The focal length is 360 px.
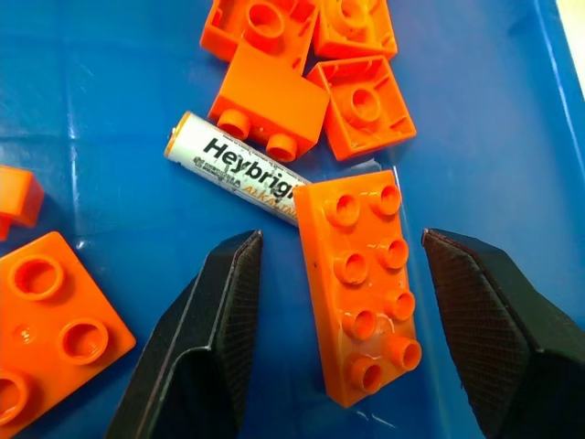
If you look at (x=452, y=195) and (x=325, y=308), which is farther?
(x=452, y=195)

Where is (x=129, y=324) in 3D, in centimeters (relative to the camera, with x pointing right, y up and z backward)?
(-3.9, -2.6, -8.8)

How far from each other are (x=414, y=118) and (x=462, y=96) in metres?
0.017

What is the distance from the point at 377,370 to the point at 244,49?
9.7 cm

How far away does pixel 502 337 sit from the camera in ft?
0.208

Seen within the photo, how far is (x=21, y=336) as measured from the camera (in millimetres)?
71

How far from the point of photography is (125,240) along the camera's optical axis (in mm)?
93

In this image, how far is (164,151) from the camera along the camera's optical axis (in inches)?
3.84

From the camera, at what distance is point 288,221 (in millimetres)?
111

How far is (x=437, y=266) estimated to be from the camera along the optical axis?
0.309ft

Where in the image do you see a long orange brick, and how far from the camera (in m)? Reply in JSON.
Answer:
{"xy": [361, 288], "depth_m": 0.100}

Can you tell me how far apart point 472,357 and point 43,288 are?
0.297 feet

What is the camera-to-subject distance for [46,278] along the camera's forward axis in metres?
0.076

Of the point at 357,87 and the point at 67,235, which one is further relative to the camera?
the point at 357,87

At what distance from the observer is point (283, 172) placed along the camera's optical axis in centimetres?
10.5

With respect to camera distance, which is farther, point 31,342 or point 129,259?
point 129,259

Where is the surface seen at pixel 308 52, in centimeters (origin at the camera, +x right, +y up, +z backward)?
(0.7, 5.7, -12.4)

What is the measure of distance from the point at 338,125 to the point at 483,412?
8.4cm
